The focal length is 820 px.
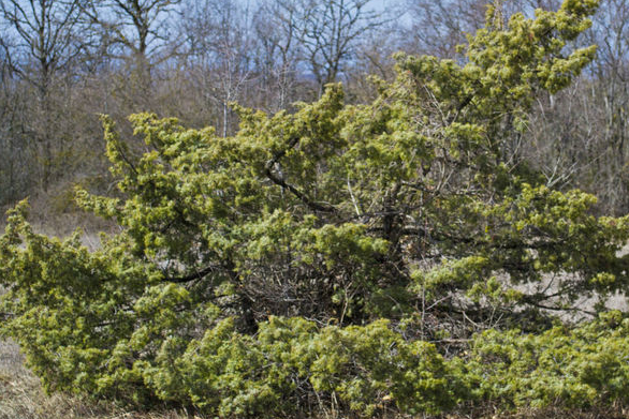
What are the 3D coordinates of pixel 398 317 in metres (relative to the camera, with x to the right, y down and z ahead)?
(0.78, 1.00, 7.59)

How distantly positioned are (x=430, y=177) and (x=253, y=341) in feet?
8.18

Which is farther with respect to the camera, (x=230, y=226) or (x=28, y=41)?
(x=28, y=41)

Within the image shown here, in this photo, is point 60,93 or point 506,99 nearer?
point 506,99

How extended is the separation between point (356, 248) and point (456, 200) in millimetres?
1185

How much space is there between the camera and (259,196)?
26.1ft

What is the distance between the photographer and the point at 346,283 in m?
8.04

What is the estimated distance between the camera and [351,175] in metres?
8.16

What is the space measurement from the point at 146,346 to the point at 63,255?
48.5 inches

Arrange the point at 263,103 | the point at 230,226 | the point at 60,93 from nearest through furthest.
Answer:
the point at 230,226, the point at 263,103, the point at 60,93

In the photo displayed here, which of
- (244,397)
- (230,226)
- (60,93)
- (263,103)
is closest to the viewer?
(244,397)

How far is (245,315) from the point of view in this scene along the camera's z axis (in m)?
8.24

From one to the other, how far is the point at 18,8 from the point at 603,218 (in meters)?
28.9

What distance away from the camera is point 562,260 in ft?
25.5

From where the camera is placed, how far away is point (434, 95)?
26.6 ft

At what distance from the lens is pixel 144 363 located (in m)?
7.27

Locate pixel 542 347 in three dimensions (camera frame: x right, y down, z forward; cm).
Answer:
(188, 114, 673)

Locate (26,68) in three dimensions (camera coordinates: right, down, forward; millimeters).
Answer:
(-10838, -5349, 31433)

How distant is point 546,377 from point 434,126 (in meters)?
2.78

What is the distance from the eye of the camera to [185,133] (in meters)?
8.32

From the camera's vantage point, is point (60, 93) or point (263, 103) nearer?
point (263, 103)

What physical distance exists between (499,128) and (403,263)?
5.73 ft

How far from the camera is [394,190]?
808 centimetres
